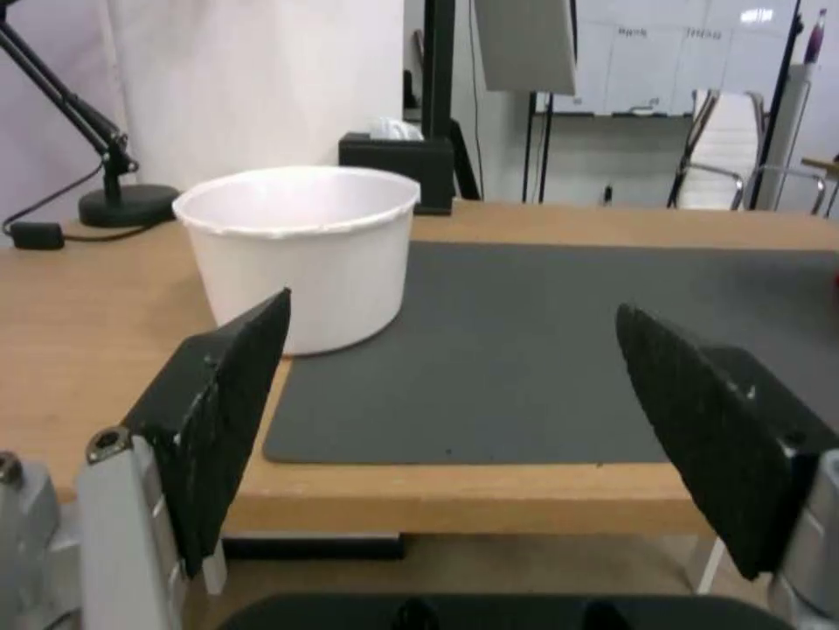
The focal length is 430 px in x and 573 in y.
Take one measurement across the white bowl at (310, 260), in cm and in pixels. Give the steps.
True size ~ 17.8 cm
Opposite edges: (197, 260), (405, 260)
Size in pixels = 405 - 197 = 208 px
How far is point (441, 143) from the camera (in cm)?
75.7
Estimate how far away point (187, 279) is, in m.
0.50
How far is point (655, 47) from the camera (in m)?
2.68
